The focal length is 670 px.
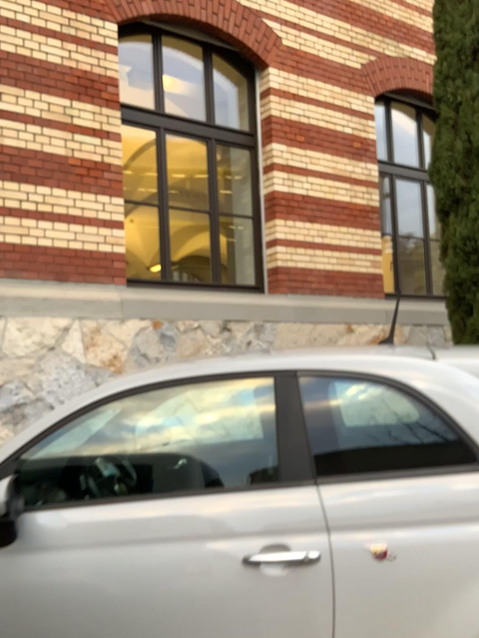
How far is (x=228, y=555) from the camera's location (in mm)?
2076

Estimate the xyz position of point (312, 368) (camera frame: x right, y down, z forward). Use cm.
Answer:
(25, 17, 229)

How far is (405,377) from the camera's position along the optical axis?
2256 millimetres

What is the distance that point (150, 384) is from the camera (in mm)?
2391

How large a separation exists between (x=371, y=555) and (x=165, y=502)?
2.18 feet

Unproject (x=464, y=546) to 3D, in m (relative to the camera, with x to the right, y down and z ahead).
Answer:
(0.67, 0.68, 1.99)

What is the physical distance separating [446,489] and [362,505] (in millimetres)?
261

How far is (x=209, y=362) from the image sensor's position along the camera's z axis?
240 centimetres

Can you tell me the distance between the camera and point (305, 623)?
200cm

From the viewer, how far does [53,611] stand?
2.13 metres

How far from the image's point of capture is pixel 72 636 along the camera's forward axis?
211cm

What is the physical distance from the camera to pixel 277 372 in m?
2.30

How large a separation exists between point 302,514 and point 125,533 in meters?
0.58

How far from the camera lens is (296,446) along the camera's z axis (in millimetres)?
2361

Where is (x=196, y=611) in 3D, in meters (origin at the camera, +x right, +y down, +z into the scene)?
(-0.13, 0.91, 2.05)

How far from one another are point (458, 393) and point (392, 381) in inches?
8.3
